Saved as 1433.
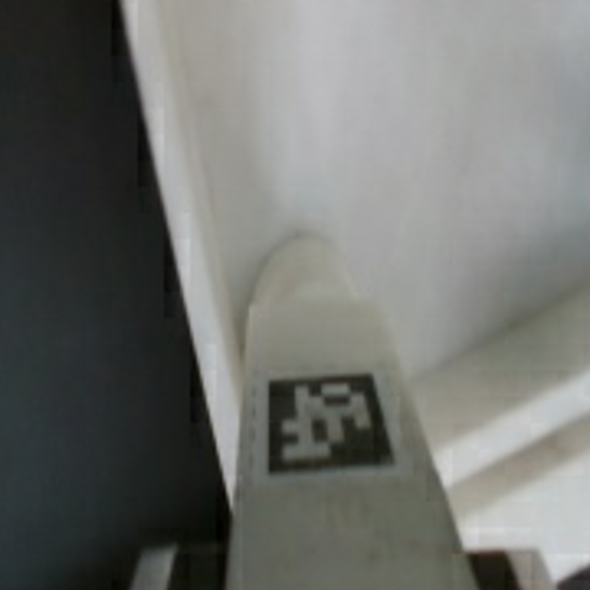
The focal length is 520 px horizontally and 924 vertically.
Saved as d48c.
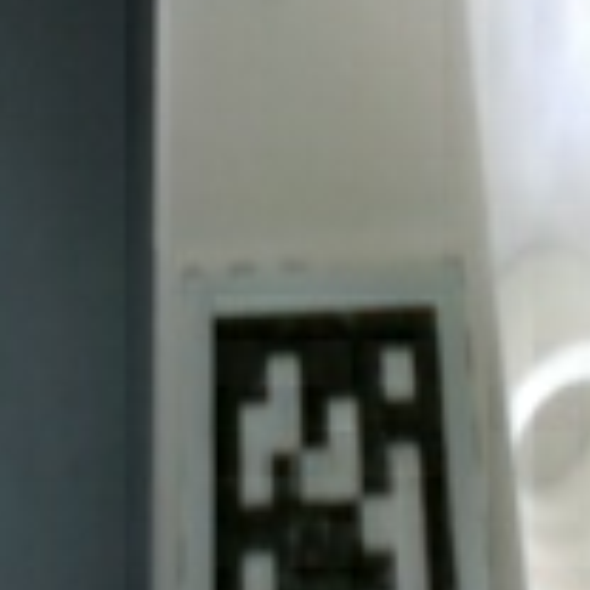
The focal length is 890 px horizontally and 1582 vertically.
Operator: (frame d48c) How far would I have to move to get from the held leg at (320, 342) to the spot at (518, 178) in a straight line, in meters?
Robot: approx. 0.108 meters
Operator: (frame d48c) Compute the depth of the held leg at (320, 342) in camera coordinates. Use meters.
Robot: approx. 0.075 meters
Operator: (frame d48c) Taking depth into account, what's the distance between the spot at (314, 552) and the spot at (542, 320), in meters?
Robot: approx. 0.098 meters
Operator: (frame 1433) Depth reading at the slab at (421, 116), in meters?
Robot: approx. 0.144 meters
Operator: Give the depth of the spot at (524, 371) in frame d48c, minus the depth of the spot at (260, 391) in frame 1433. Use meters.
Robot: 0.069 meters
